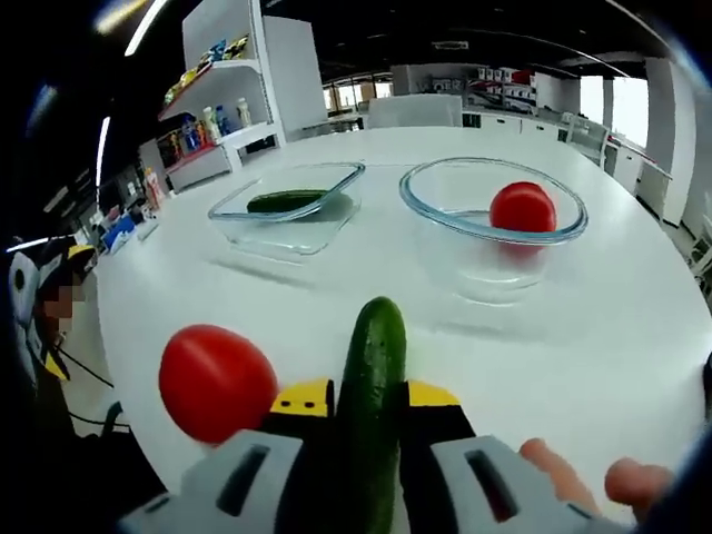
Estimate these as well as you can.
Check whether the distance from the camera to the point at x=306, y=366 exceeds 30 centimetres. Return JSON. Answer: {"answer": false}
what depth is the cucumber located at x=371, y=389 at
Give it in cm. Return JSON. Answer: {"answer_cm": 9.1}
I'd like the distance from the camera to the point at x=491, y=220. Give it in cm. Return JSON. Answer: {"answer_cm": 19.6}
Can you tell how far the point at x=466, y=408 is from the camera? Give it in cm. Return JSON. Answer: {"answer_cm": 10.6}
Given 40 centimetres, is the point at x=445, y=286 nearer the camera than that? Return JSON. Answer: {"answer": true}
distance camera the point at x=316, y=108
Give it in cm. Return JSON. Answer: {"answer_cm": 263.0}
